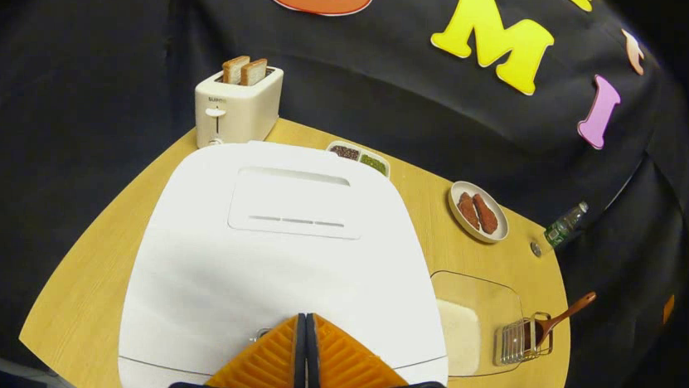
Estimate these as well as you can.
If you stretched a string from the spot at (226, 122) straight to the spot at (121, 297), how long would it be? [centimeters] It's about 35.4cm.
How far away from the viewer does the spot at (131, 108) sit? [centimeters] Estimated at 51.6cm.
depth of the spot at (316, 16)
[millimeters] Estimated at 509mm.
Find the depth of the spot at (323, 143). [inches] 24.2in, roughly.
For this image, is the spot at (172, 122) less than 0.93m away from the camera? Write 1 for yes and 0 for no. 1
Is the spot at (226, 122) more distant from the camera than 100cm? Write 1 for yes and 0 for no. 0
